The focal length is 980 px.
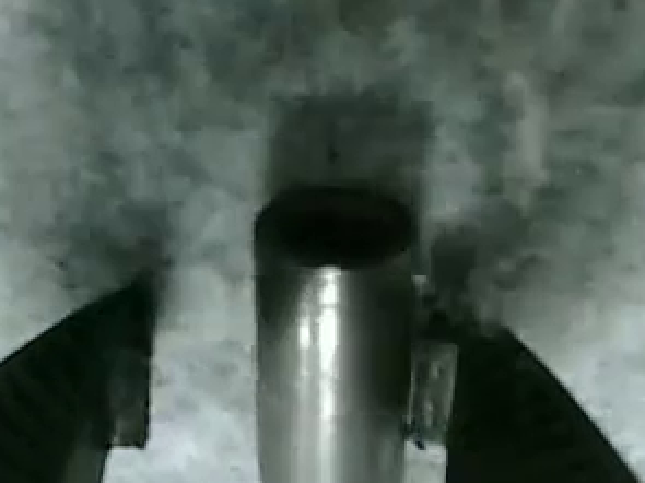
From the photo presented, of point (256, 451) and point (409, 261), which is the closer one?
point (409, 261)

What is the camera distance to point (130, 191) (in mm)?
113

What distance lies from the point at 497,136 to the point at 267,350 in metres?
0.036

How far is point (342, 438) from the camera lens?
0.373ft

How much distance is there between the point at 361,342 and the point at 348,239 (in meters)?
0.011

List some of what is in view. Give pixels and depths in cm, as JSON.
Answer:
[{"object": "sleeve", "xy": [333, 357], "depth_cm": 10.8}]

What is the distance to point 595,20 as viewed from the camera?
0.360 ft

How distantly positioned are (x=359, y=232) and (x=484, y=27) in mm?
26

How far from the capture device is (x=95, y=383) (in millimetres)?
108

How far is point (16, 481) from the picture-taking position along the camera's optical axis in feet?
0.304

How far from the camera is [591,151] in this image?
0.117m

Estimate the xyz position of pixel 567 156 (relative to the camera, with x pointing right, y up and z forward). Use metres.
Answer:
(0.028, 0.010, 0.117)

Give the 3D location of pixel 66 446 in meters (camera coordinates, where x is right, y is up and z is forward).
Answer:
(-0.025, -0.020, 0.098)

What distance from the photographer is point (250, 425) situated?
0.426 ft

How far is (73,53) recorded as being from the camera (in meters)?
0.104

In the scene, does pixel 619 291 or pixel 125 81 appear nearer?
pixel 125 81
